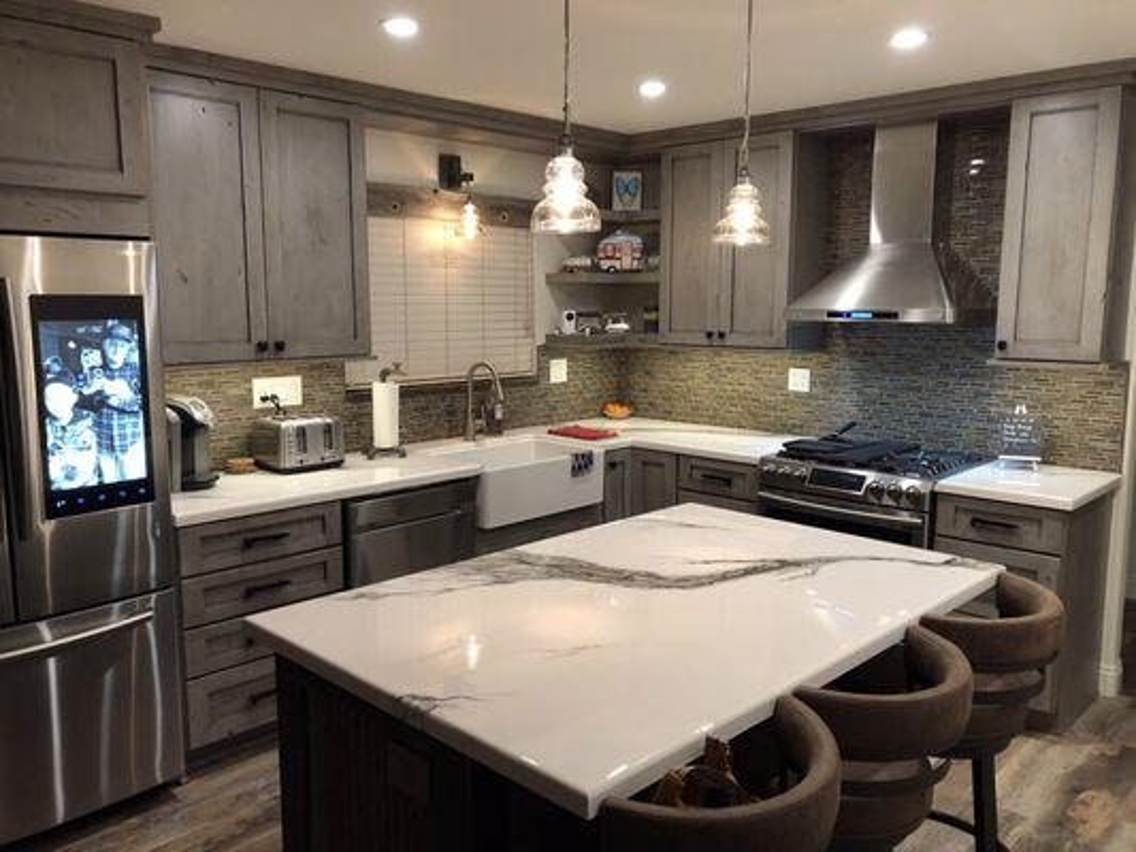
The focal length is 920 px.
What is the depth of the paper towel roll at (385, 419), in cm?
391.6
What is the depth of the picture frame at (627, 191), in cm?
485.9
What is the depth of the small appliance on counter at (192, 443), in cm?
318.8
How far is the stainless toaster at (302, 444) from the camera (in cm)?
356.1
